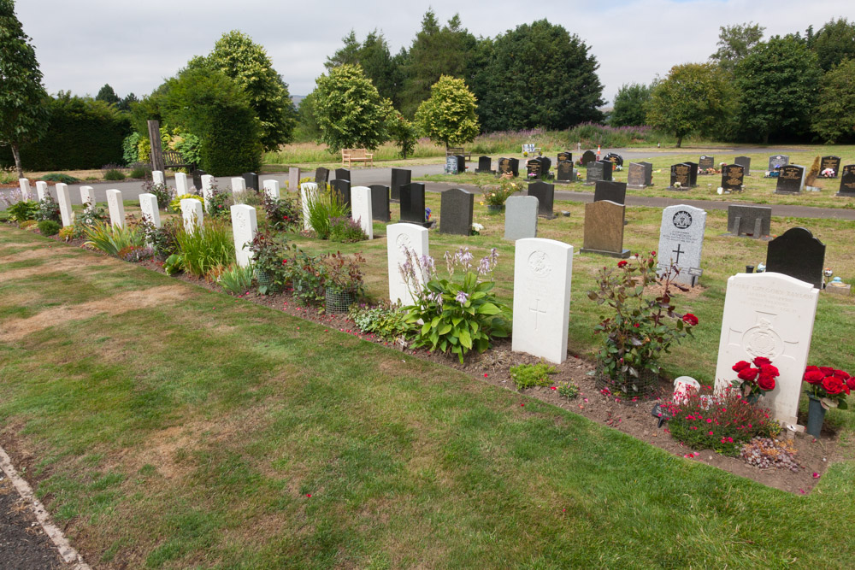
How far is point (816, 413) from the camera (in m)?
4.270
